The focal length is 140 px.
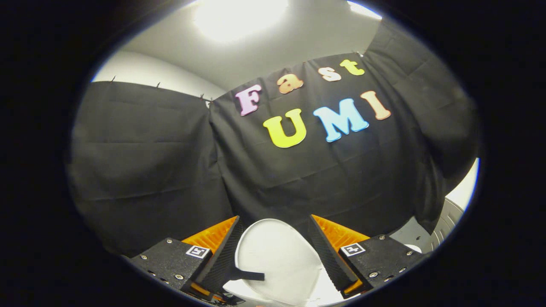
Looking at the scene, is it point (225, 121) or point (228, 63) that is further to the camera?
point (228, 63)

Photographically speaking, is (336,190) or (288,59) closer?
(336,190)

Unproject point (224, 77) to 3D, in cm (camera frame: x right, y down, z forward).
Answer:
(-105.8, -189.3, 221.6)

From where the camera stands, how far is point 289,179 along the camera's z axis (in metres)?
1.03

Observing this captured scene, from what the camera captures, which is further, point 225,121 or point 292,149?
point 225,121

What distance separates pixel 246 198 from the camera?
1.05 m

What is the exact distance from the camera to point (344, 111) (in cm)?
97.1

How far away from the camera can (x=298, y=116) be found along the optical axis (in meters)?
1.10

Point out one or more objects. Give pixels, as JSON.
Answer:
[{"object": "pale ceiling", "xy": [264, 46]}, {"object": "white toilet lid", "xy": [277, 260]}]

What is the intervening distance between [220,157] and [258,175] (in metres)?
0.40

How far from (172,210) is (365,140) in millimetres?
1412

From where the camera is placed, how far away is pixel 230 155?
114.8cm

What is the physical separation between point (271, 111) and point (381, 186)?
3.845 ft

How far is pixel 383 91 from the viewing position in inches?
33.45

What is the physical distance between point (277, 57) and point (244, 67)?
645 millimetres

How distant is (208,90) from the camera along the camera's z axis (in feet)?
6.57

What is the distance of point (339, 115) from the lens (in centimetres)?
97.9

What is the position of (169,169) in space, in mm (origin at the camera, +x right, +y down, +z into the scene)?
(-701, 82, 722)
